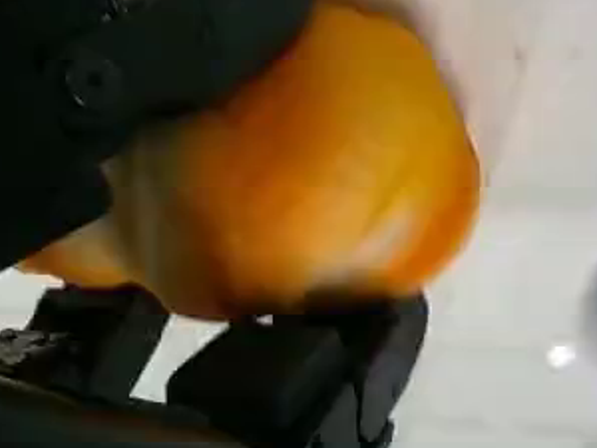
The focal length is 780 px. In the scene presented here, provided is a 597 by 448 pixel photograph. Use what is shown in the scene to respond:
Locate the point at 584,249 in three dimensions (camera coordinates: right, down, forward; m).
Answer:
(0.072, 0.007, 0.200)

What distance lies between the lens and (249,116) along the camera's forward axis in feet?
0.37

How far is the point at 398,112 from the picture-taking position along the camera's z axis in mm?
119

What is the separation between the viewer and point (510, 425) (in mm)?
326

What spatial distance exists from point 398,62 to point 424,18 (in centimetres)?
2.1

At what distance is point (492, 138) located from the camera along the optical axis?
166 mm

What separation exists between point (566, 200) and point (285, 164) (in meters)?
0.09

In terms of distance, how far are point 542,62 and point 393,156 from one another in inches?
1.83

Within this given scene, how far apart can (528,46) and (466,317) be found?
11.7 centimetres

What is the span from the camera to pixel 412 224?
0.12m

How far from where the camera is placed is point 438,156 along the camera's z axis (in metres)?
0.12

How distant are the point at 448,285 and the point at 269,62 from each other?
0.419 feet

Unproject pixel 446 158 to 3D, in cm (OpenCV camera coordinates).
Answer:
(2.3, -1.0, 12.4)

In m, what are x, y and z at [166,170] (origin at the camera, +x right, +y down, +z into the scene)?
(-0.019, -0.008, 0.114)

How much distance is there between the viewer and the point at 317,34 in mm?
116

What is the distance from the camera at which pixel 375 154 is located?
11.6cm

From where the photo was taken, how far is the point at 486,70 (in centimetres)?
14.9
